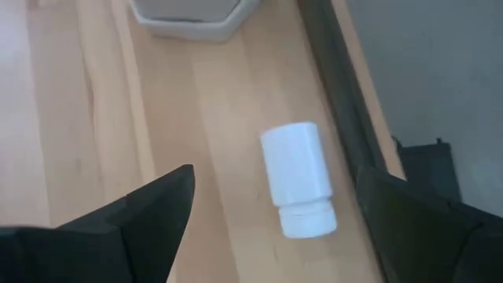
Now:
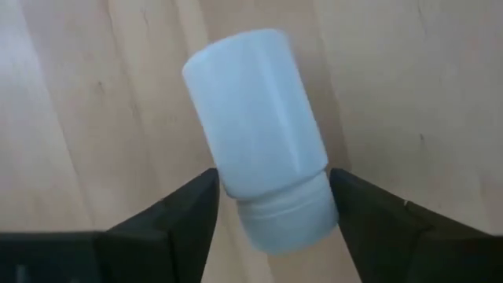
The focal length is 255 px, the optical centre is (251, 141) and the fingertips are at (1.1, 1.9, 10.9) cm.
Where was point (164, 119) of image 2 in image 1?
[118, 185]
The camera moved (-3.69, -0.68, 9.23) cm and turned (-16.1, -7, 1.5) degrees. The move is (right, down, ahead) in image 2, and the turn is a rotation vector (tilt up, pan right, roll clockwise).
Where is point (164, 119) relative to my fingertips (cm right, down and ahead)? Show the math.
Same point in image 1: (118, 185)
Lens distortion: small
Without the rotation = (118, 185) rotated by (16.1, 7, -1.5) degrees = (157, 115)
Parallax in x = 157 - 164 = -7 px, too small to triangulate
Estimated depth ≈ 12.4 cm
Right of the camera = (x - centre x) · depth / focal length = (164 - 251) · 12.4 / 255 = -4.2 cm
Down from the camera = (y - centre y) · depth / focal length = (119 - 141) · 12.4 / 255 = -1.1 cm
From the fingertips = (right, down, depth) - fingertips = (-4.2, -1.1, 12.4) - (1.1, 1.9, 10.9) = (-5.3, -3.0, 1.5) cm
Would the fingertips close on that exact spot? no
